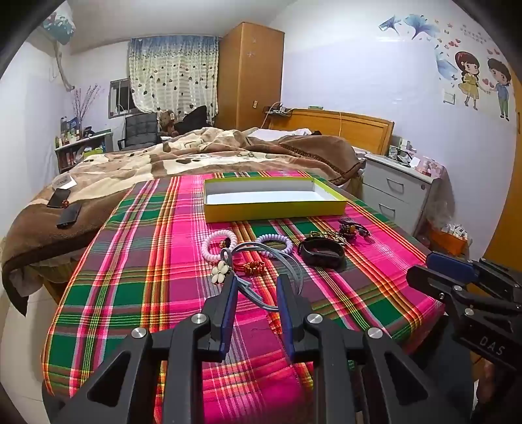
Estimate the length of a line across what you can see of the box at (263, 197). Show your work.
Physical span ≈ 29.8 cm
Endpoints: (204, 201), (338, 193)
Apparent span = √((338 − 204)² + (201 − 193)²) = 134 px
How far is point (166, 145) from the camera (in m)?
1.255
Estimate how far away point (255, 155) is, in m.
1.162
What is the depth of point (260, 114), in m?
2.075
